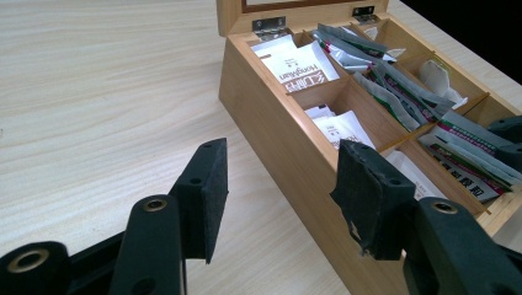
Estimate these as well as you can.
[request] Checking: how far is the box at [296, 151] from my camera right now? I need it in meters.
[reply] Maybe 0.197 m.
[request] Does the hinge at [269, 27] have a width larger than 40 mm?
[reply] No.
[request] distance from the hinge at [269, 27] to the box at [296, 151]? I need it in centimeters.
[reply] Estimated: 12.7 cm.
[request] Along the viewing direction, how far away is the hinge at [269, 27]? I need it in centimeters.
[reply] Close to 24.8 cm.
